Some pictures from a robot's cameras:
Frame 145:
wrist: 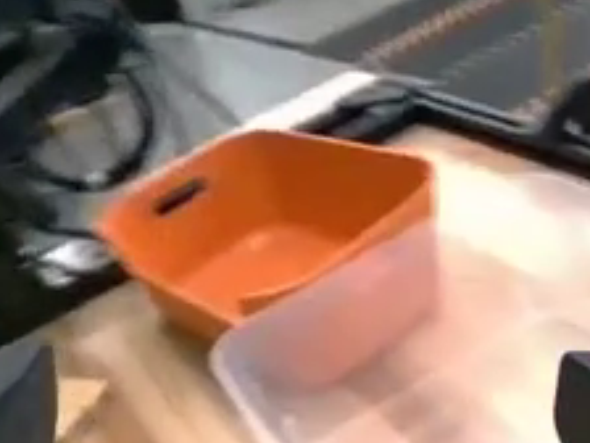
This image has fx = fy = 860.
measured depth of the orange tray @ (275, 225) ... 64 centimeters
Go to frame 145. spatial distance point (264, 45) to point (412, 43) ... 85 centimeters
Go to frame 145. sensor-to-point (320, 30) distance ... 394 centimeters
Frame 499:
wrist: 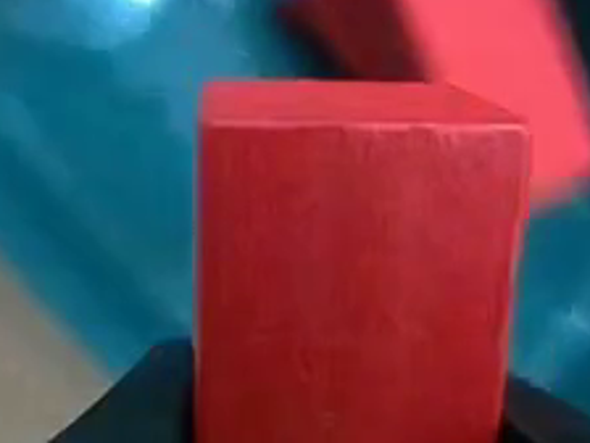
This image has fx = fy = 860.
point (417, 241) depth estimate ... 8 centimeters
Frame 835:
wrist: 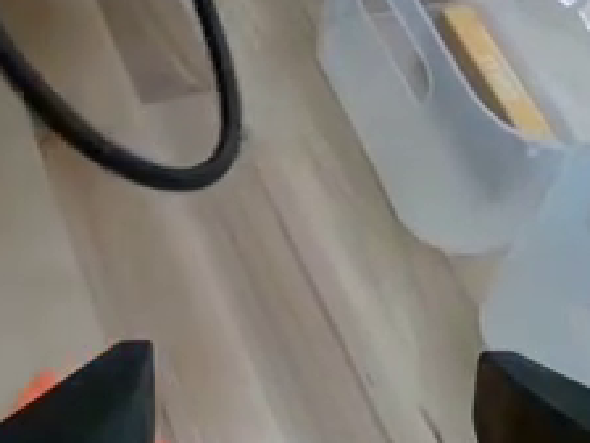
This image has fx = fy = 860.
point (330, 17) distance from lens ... 35 centimeters
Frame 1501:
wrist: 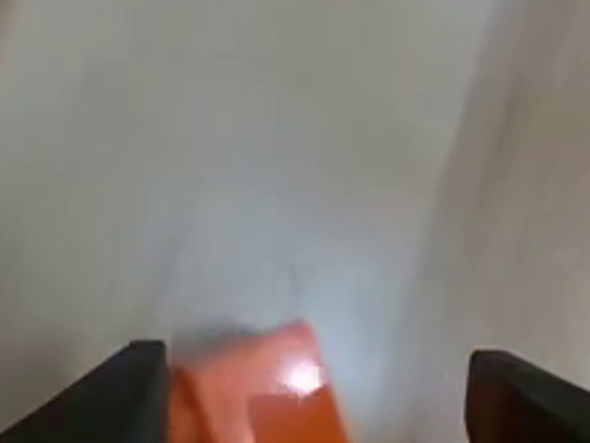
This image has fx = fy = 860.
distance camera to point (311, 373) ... 12 centimeters
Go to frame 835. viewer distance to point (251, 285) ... 30 centimeters
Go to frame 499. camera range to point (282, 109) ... 8 centimeters
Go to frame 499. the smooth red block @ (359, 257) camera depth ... 8 centimeters
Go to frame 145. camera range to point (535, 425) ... 41 centimeters
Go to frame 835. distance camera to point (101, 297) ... 29 centimeters
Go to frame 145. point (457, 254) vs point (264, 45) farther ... point (264, 45)
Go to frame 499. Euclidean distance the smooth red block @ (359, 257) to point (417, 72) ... 10 centimeters
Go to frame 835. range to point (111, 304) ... 29 centimeters
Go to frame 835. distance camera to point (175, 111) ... 34 centimeters
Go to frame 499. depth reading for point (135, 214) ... 21 centimeters
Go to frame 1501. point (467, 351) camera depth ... 16 centimeters
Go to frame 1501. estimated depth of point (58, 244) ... 15 centimeters
